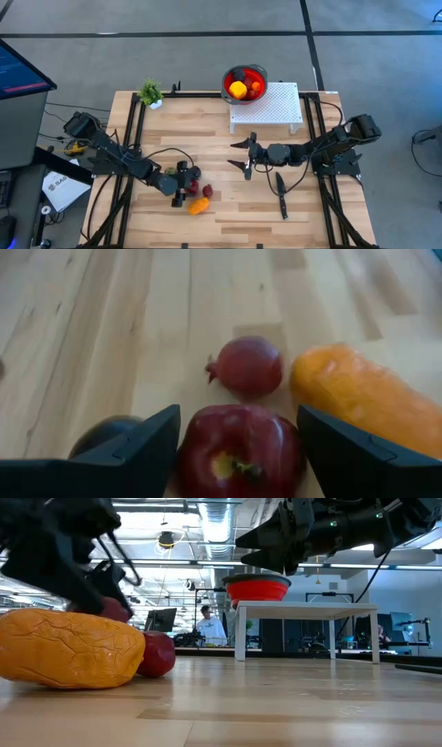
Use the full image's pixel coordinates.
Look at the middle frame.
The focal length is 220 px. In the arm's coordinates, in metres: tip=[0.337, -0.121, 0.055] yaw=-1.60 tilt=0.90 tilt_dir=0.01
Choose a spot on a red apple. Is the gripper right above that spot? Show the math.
Red apple: pixel (237, 449)
Going straight down, the gripper lands at: (243, 414)
Offset right in the image ≈ -0.003 m
Offset up in the image ≈ -0.019 m
Image right, in the arm's axes = (cos(yaw), sin(yaw)) = (cos(-1.60), sin(-1.60)) = (-0.029, -1.000)
Image up, in the arm's axes = (-sin(yaw), cos(yaw)) = (1.000, -0.029)
Move = offset right × image right + offset up × image up = -0.003 × (-0.029, -1.000) + (-0.019) × (1.000, -0.029) = (-0.019, 0.004) m
New position = tip + move = (0.337, -0.121) + (-0.019, 0.004) = (0.318, -0.117) m
Distance to move = √((-0.019)² + 0.004²) = 0.019 m
Lined up (within 0.02 m)? 0.019 < 0.02, so yes
